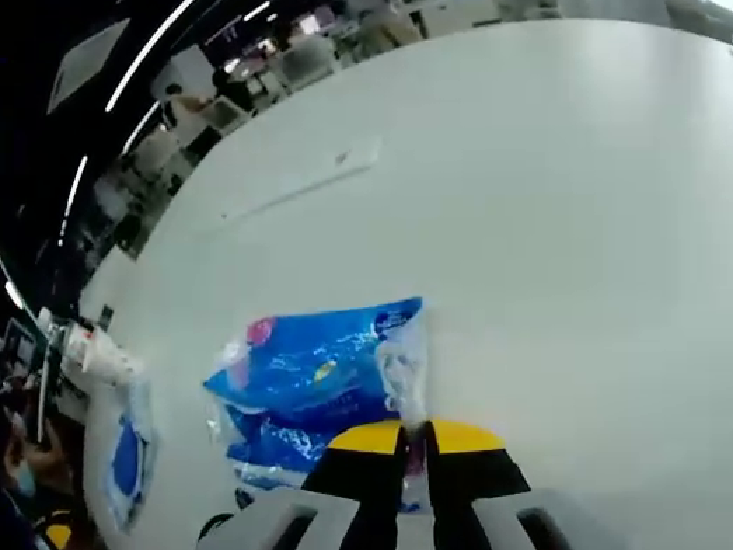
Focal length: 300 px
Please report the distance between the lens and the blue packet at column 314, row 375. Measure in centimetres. 13.5 centimetres.
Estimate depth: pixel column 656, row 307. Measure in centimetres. 9.2 centimetres.
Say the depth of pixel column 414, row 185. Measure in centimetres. 22.5 centimetres.
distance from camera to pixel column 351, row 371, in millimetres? 126 millimetres.
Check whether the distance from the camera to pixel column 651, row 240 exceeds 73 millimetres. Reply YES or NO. YES.
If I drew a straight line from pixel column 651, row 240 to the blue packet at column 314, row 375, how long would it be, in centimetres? 19.8 centimetres.
